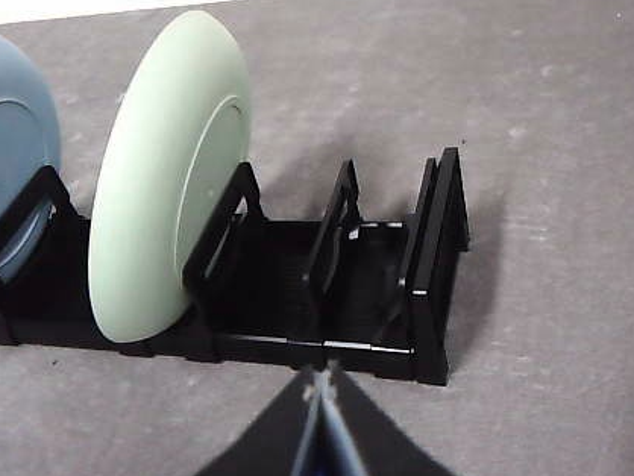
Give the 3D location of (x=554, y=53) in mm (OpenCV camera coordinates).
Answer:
(205, -159, 595)

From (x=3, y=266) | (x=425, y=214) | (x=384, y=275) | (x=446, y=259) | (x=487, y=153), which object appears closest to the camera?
(x=425, y=214)

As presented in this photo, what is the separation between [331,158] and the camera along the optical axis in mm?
569

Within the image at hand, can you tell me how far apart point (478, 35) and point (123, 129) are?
42.9 centimetres

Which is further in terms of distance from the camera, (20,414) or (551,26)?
(551,26)

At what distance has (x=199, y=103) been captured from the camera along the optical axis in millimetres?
348

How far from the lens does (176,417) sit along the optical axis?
41.7 cm

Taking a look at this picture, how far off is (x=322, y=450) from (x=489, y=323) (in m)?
0.313

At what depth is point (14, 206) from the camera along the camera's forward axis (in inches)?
19.14

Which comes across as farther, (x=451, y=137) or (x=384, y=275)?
(x=451, y=137)

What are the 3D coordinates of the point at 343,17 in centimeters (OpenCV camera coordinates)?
(2.9, -23.7, 74.0)

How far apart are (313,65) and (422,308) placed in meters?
0.397

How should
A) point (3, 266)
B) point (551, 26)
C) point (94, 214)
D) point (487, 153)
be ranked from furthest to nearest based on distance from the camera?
1. point (551, 26)
2. point (487, 153)
3. point (3, 266)
4. point (94, 214)

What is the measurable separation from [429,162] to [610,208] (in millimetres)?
136

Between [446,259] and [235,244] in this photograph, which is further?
[235,244]

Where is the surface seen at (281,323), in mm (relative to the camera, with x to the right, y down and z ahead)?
(-23, 54, 432)

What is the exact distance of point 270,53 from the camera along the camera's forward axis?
2.359 ft

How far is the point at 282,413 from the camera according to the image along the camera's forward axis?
107 mm

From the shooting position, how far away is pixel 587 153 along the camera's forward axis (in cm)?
49.5

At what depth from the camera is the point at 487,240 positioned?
0.461 metres

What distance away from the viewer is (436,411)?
379 millimetres

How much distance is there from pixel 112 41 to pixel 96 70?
0.226ft

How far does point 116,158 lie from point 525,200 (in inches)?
11.28
